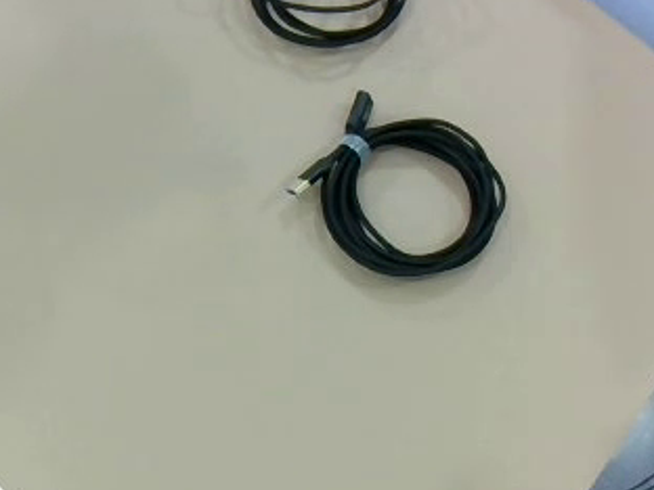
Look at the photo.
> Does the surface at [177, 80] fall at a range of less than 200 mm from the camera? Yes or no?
no
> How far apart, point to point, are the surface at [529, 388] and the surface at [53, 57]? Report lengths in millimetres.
423 mm
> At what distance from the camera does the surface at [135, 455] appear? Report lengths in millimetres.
451 mm
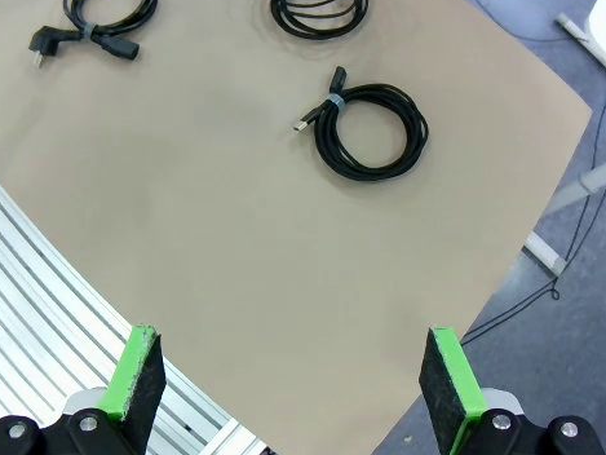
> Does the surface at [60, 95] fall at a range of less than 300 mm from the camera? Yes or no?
no
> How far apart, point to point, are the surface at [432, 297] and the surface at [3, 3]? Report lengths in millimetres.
701 mm
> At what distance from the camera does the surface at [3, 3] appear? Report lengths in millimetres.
525 mm
